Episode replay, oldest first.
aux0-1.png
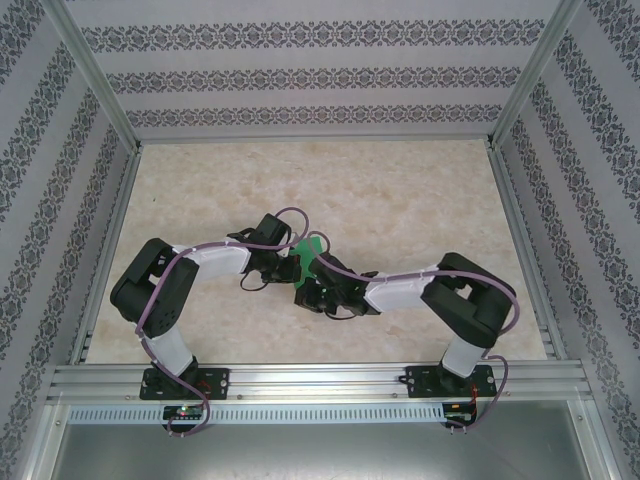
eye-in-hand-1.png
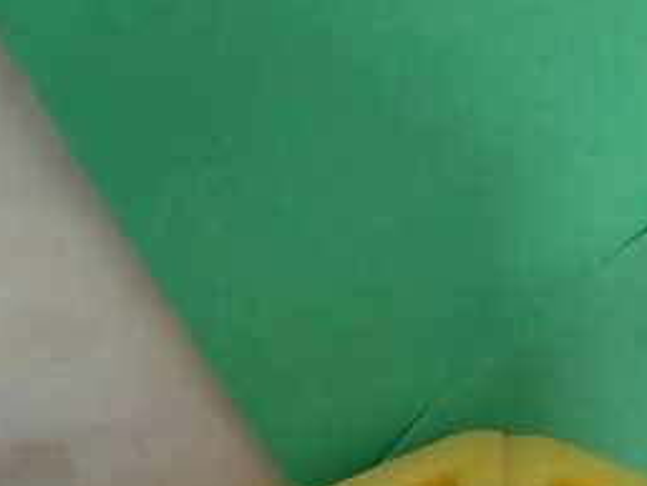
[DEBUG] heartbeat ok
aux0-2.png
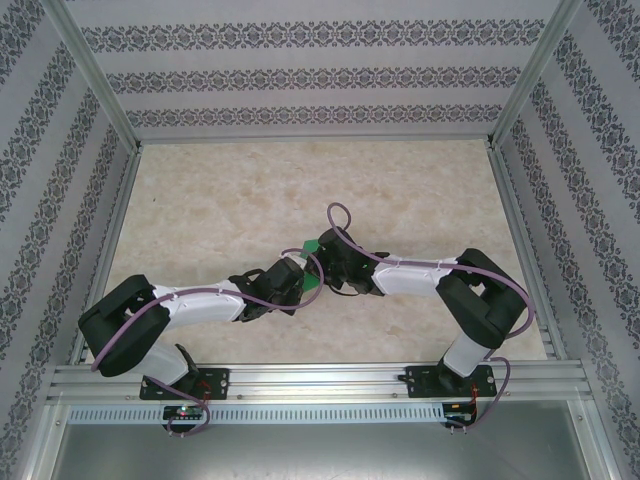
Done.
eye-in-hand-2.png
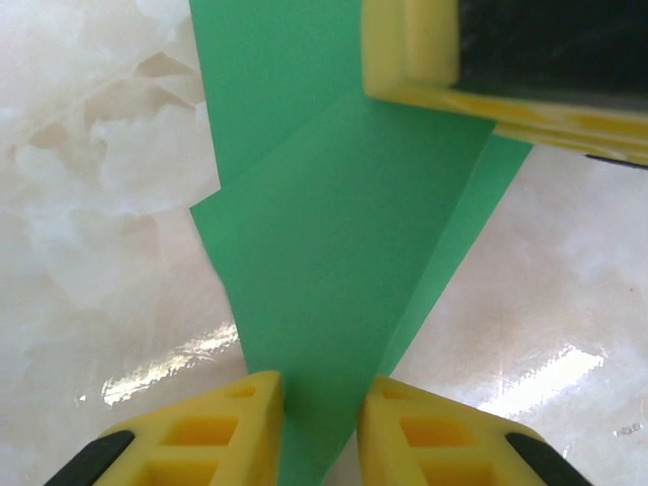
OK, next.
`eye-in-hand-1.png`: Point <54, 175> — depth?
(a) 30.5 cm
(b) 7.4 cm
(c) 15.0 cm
b
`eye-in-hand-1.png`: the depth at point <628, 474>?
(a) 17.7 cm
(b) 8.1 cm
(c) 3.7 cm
b
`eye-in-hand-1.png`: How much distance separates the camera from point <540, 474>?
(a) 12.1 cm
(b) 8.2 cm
b
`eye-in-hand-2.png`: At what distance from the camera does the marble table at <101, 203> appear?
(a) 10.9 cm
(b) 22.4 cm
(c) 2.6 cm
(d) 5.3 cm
a
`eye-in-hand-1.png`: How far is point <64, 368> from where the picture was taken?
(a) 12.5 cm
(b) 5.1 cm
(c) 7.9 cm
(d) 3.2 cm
c
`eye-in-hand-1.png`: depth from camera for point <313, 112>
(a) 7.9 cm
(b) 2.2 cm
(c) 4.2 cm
a
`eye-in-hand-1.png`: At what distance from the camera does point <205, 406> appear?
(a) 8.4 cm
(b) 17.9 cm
a
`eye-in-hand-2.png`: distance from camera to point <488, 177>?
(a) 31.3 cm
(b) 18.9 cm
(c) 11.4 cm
c
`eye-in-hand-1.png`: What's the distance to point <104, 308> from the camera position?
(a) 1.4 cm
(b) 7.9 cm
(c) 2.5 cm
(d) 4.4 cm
b
